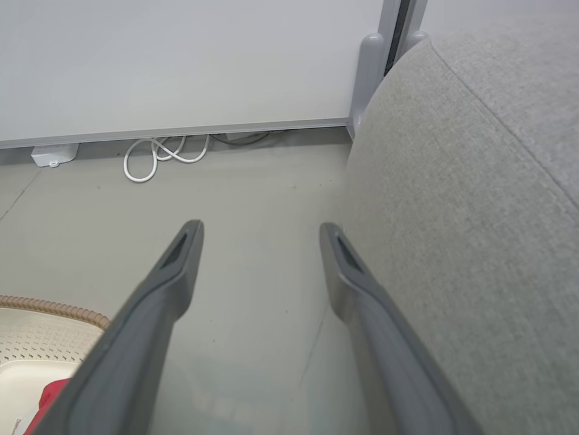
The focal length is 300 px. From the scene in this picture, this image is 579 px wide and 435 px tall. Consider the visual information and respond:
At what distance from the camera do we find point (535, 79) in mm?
171

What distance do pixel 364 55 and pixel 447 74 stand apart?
376 millimetres

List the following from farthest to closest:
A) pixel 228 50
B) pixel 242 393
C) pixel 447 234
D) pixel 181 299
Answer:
pixel 228 50, pixel 242 393, pixel 447 234, pixel 181 299

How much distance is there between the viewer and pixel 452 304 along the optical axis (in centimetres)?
15.7

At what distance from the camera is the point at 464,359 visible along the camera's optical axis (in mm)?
145

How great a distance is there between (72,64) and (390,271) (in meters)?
0.629

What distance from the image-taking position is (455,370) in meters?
0.149

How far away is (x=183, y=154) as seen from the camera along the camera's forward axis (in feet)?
2.215

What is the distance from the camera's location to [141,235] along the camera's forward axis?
20.62 inches

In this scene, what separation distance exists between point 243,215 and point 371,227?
33.1 centimetres

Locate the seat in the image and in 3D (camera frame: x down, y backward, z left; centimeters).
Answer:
(512, 211), at (-0.3, -14.0, -10.1)

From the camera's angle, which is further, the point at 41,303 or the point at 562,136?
the point at 41,303

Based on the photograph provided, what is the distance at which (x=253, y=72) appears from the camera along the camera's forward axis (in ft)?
1.780

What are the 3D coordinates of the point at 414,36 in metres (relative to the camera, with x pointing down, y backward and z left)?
(-0.316, -0.522, -0.218)

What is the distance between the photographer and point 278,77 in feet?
1.821

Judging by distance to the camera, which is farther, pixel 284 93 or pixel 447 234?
pixel 284 93

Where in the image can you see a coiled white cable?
(164, 154)

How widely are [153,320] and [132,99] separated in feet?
2.036

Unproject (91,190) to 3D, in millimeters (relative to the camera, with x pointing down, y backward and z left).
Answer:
(-60, -599, 432)
